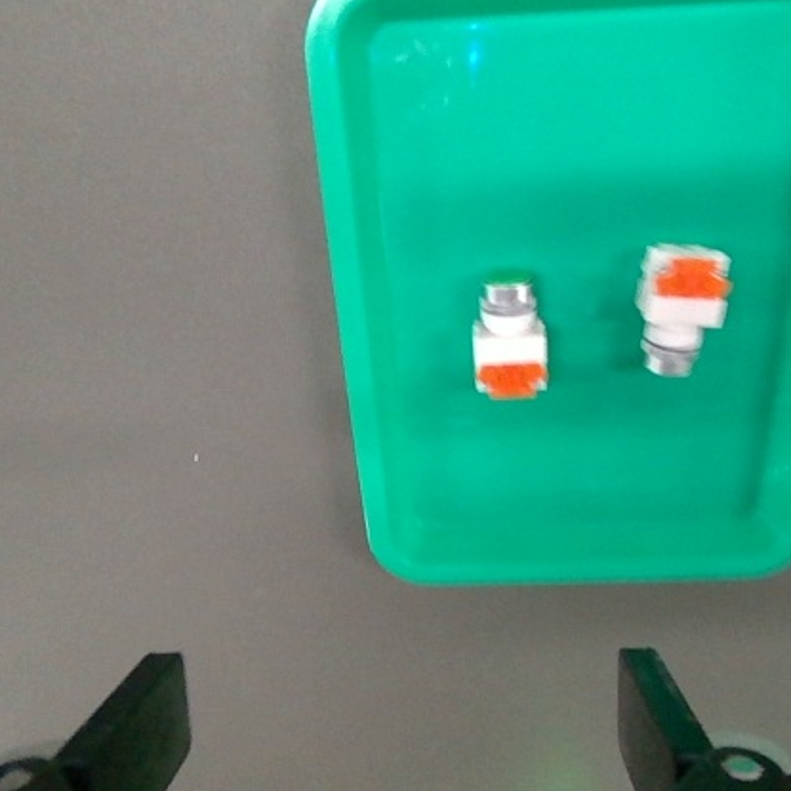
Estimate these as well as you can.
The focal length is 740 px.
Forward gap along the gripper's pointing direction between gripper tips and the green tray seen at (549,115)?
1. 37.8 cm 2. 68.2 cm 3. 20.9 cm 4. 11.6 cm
3.

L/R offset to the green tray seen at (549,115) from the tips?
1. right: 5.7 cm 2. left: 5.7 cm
1.

